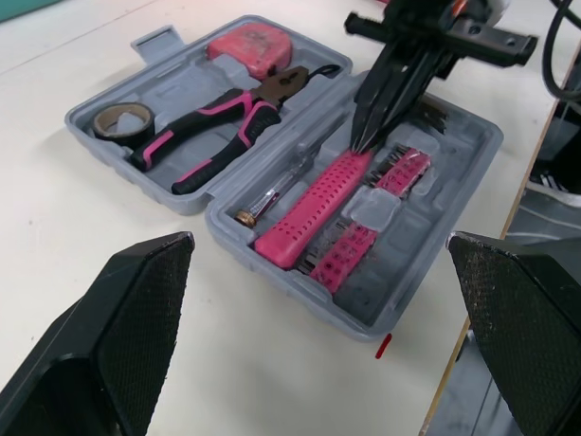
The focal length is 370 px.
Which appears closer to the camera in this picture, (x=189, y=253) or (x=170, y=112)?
(x=189, y=253)

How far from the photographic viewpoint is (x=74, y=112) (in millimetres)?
257

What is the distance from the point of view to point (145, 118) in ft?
0.886

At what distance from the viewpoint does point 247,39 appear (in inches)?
12.74

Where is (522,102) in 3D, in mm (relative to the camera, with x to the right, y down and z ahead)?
(215, -106, 343)

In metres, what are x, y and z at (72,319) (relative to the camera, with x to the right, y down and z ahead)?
(-0.036, 0.017, 0.060)

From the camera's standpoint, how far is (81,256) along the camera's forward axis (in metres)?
0.217

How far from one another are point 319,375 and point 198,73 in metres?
0.250

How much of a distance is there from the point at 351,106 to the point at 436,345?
0.181 metres

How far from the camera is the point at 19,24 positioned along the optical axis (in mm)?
351

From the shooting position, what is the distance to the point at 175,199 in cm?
22.5

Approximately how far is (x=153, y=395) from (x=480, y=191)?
266 mm

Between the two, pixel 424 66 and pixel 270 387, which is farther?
pixel 424 66

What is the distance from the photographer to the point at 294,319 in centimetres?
20.7

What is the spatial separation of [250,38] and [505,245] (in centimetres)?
30.1

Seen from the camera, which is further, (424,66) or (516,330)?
(424,66)

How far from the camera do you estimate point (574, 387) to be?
0.199ft
